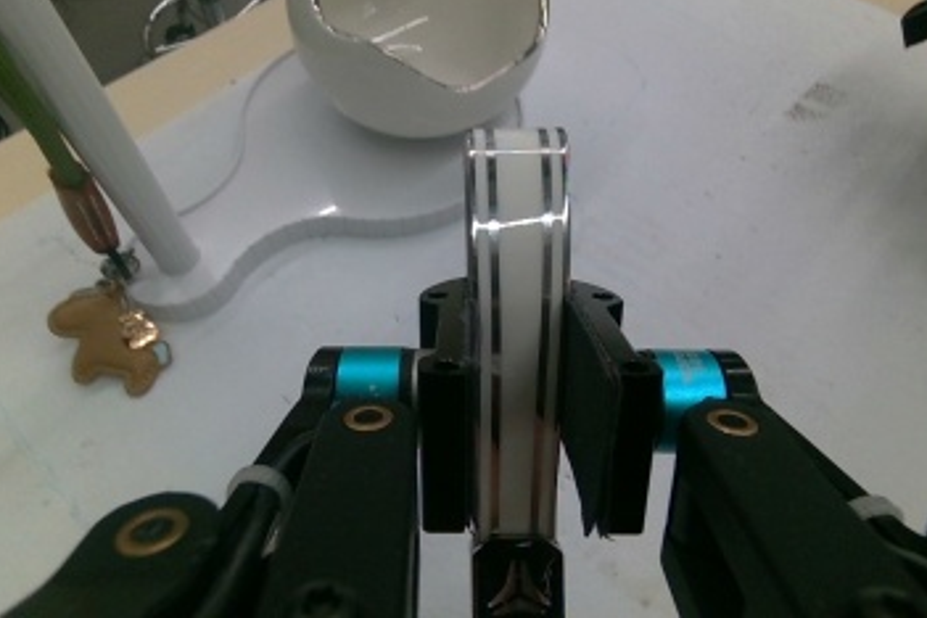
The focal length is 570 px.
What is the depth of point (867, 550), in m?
0.05
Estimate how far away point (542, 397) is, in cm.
8.7
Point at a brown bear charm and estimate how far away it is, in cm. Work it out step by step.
Position in the image: (122, 349)
Edge pixels: (69, 296), (147, 392)
Size in the image = sqrt((147 - 69)^2 + (392 - 296)^2) = 124 px
True size ≈ 5.9 cm
Depth = focal length * true size / size in the image = 570 * 5.9 / 124 = 27.1 cm
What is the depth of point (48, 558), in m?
0.22
